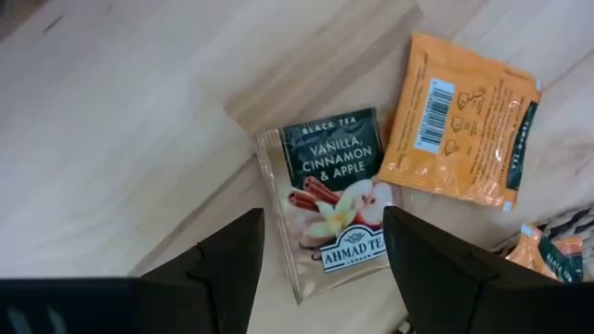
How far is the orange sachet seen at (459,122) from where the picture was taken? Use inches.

Approximately 5.2 inches.

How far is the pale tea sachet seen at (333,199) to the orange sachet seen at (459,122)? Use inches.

About 2.6 inches apart.

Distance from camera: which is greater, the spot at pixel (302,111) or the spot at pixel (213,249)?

The spot at pixel (302,111) is further away.

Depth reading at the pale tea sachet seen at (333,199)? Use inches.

The pale tea sachet seen at (333,199) sits about 5.1 inches away.

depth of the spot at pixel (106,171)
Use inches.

Depth: 4.5 inches.

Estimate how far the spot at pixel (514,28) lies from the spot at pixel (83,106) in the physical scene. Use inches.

Approximately 7.3 inches.

